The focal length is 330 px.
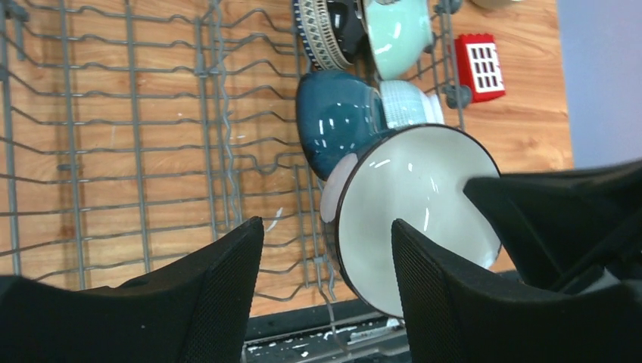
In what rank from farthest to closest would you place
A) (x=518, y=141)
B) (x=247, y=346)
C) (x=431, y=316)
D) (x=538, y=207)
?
(x=518, y=141) > (x=247, y=346) > (x=538, y=207) > (x=431, y=316)

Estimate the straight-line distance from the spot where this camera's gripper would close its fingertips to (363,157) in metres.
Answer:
0.041

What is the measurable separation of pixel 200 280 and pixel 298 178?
32.9 centimetres

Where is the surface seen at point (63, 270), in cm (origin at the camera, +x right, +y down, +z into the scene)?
(-25.5, 8.3, 31.2)

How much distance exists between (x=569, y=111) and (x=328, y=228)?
64.1 centimetres

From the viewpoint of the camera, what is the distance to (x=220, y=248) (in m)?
0.103

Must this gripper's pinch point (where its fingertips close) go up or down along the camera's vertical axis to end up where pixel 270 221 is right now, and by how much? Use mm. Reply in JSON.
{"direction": "down", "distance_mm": 26}

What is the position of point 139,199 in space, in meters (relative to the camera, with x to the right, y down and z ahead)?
(-0.197, 0.015, 0.342)

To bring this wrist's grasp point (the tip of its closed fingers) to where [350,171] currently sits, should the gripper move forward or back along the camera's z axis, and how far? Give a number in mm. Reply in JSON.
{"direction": "forward", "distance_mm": 21}

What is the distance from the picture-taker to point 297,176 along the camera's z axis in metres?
0.405

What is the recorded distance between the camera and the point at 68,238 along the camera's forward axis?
1.049 feet

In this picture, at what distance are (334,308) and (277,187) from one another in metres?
0.169

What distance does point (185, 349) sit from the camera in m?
0.072

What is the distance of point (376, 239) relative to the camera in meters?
0.211

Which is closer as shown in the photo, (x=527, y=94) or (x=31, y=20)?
(x=31, y=20)

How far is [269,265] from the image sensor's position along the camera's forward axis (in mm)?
389

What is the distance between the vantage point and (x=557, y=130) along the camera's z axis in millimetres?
578

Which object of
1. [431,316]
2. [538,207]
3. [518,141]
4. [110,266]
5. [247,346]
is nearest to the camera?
[431,316]

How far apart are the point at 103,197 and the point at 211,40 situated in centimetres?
20.9

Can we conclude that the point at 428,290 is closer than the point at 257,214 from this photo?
Yes

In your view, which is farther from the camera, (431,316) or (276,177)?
(276,177)

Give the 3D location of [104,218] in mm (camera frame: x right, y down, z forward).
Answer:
(-228, 35, 332)

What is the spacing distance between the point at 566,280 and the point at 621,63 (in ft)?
2.041

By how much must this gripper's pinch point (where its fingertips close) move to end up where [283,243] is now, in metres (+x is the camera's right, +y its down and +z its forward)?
(-0.052, 0.052, 0.247)

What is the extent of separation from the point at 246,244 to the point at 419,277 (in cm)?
6.2

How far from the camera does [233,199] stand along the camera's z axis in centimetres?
37.8

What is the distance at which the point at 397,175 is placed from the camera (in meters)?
0.207
